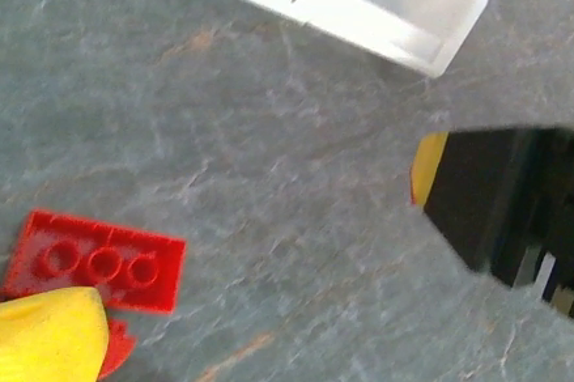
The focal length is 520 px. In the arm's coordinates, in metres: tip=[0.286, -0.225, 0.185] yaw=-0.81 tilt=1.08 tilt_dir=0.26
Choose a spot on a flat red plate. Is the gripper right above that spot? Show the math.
Flat red plate: pixel (94, 260)
Going straight down, the gripper lands at: (79, 340)
Error right in the picture: about -0.004 m
Error up in the picture: about 0.029 m
Picture right, in the arm's axes = (cos(yaw), sin(yaw)) = (cos(-0.81), sin(-0.81)) = (0.689, -0.724)
Picture up, in the arm's axes = (-sin(yaw), cos(yaw)) = (0.724, 0.689)
Move = error right * picture right + error up * picture up = -0.004 * (0.689, -0.724) + 0.029 * (0.724, 0.689) = (0.018, 0.023) m
Target = tip + move = (0.286, -0.225) + (0.018, 0.023) = (0.304, -0.202) m
Distance to move = sqrt(0.018^2 + 0.023^2) = 0.029 m
Lined up (within 0.02 m)? 0.029 >= 0.02, so no
